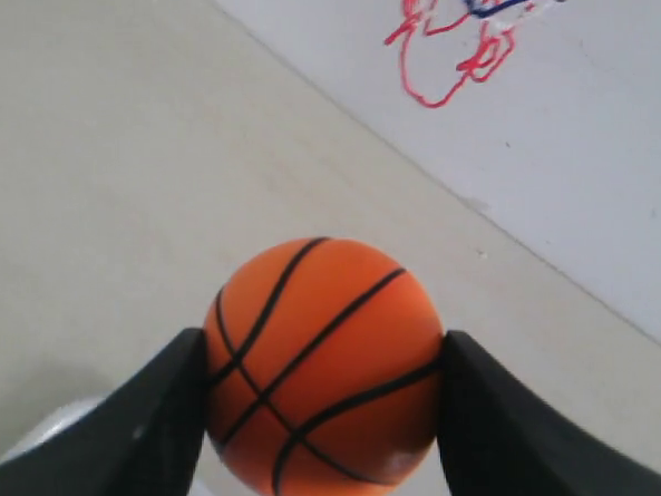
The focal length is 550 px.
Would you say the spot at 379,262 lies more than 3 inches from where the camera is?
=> Yes.
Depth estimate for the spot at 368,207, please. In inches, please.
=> ~15.9 inches.
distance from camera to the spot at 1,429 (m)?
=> ~0.274 meters.
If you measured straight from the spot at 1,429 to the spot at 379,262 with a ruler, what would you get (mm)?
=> ~246 millimeters.
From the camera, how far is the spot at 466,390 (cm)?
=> ~9.5 centimeters.
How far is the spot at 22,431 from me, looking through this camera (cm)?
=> ~27.5 centimeters.
